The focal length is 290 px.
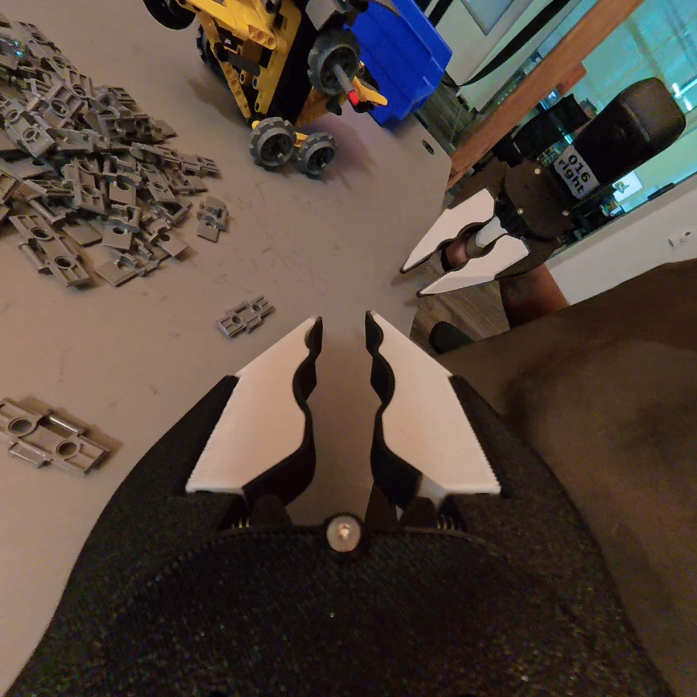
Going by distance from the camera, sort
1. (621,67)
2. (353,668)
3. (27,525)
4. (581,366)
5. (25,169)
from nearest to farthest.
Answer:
(353,668) < (27,525) < (25,169) < (581,366) < (621,67)

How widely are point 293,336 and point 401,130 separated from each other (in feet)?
1.81

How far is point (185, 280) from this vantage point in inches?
6.72

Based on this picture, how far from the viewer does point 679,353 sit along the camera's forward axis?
199mm

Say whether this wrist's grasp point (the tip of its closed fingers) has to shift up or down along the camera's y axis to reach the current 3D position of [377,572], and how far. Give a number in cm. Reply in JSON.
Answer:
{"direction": "down", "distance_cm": 5.1}

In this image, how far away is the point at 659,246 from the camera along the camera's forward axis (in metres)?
2.32

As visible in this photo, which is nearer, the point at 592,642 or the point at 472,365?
the point at 592,642

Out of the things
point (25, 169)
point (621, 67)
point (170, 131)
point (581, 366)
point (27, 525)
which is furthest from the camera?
point (621, 67)

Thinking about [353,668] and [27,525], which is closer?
[353,668]

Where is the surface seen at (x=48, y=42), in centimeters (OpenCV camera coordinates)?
(-17.6, -18.0, 17.2)

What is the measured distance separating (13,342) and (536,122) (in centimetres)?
425.3

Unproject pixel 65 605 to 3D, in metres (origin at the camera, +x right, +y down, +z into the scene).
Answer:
(-0.071, 0.065, 0.074)

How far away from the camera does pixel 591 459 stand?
0.18 metres

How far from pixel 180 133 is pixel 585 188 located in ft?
1.04

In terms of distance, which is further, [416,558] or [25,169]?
[25,169]

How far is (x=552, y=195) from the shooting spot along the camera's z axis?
256 millimetres

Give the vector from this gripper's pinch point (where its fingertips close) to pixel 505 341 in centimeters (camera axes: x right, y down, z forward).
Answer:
(16.9, 0.7, 16.2)

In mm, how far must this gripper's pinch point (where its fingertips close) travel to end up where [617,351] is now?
220

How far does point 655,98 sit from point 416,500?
0.27 m

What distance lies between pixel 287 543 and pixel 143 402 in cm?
11.9

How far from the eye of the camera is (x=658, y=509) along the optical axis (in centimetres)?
15.0

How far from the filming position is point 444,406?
0.08 metres

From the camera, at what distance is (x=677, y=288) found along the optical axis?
24.0 centimetres

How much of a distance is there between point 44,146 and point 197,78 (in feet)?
0.59

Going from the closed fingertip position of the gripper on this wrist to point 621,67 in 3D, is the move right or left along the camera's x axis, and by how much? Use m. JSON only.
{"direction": "right", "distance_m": 3.771}

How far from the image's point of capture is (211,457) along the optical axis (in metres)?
0.07

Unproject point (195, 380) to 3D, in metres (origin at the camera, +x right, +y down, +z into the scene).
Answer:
(-0.079, 0.016, 0.152)
